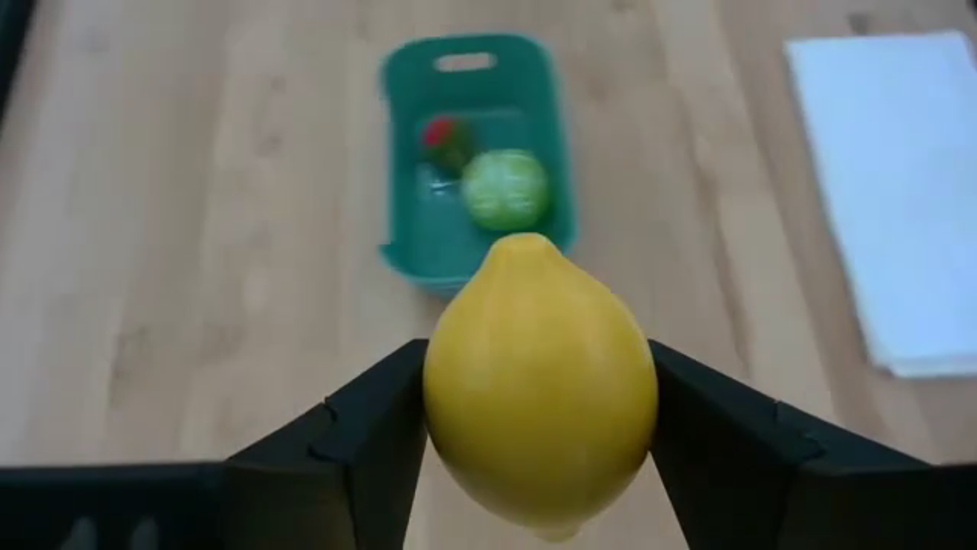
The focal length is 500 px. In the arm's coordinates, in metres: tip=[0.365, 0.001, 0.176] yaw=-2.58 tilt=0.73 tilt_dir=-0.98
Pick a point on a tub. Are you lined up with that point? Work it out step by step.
Tub: pixel (470, 158)
Spot straight below the gripper: (538, 365)
Gap right in the image ≈ -0.029 m
Gap up in the image ≈ 0.167 m
Image right, in the arm's axes = (cos(yaw), sin(yaw)) = (cos(-2.58), sin(-2.58)) = (-0.846, -0.533)
Image up, in the arm's axes = (-sin(yaw), cos(yaw)) = (0.533, -0.846)
Move = gap right * image right + gap up * image up = -0.029 * (-0.846, -0.533) + 0.167 * (0.533, -0.846) = (0.114, -0.126) m
New position = tip + move = (0.365, 0.001) + (0.114, -0.126) = (0.479, -0.125) m
Distance to move = sqrt(0.114^2 + (-0.126)^2) = 0.170 m
Lined up (within 0.02 m)? 0.170 >= 0.02, so no
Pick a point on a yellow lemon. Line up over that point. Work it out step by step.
Yellow lemon: pixel (538, 401)
Spot straight below the gripper: (538, 365)
Gap right in the image ≈ -0.002 m
Gap up in the image ≈ -0.012 m
Image right, in the arm's axes = (cos(yaw), sin(yaw)) = (cos(-2.58), sin(-2.58)) = (-0.846, -0.533)
Image up, in the arm's axes = (-sin(yaw), cos(yaw)) = (0.533, -0.846)
Move = gap right * image right + gap up * image up = -0.002 * (-0.846, -0.533) + (-0.012) * (0.533, -0.846) = (-0.005, 0.011) m
New position = tip + move = (0.365, 0.001) + (-0.005, 0.011) = (0.360, 0.012) m
Distance to move = sqrt((-0.005)^2 + 0.011^2) = 0.012 m
Lined up to begin with (within 0.02 m)? 0.012 < 0.02, so yes
